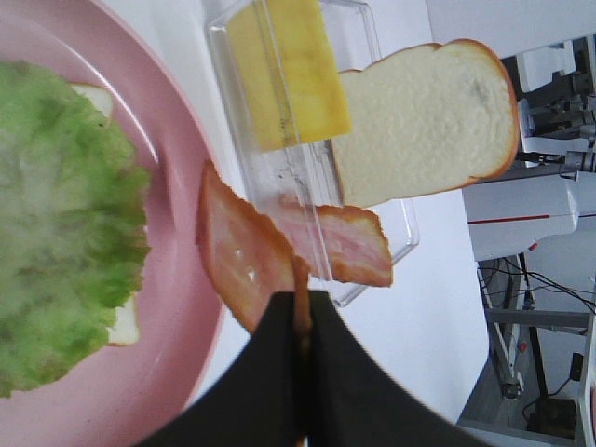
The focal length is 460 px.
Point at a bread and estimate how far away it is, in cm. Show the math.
Location: (433, 111)
Endpoints: (332, 139), (515, 101)
Span in pixels = sqrt((515 - 332)**2 + (139 - 101)**2) = 187 px
Real span ~ 12.9 cm
Depth = focal length * real span / span in pixels = 460 * 12.9 / 187 = 31.7 cm
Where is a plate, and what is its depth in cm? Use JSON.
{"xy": [123, 391], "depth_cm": 20.4}
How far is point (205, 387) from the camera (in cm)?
25.2
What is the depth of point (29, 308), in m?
0.160
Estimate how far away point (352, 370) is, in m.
0.080
